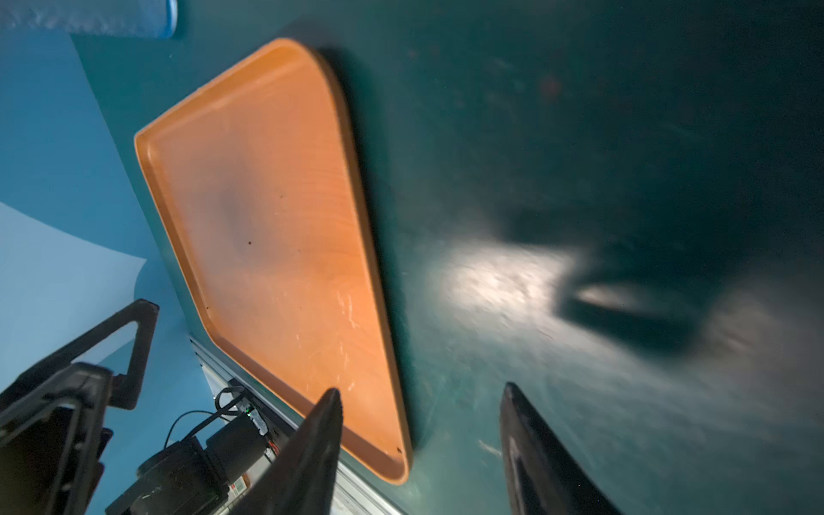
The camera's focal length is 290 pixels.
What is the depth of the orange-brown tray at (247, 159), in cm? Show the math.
Physical size ≈ 28.0 cm
Opposite edges: (219, 75), (376, 474)
Apparent size = √((376 - 219)² + (474 - 75)²) = 429 px
Depth = focal length · physical size / apparent size = 290 · 28.0 / 429 = 18.9 cm
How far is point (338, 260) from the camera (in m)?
0.177
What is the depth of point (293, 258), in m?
0.212
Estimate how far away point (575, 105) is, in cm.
8.6
